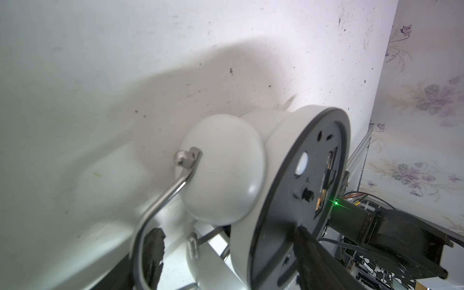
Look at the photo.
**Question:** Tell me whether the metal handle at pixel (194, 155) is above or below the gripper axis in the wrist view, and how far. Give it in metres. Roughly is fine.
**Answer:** 0.05 m up

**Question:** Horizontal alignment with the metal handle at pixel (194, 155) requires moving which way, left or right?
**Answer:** Left

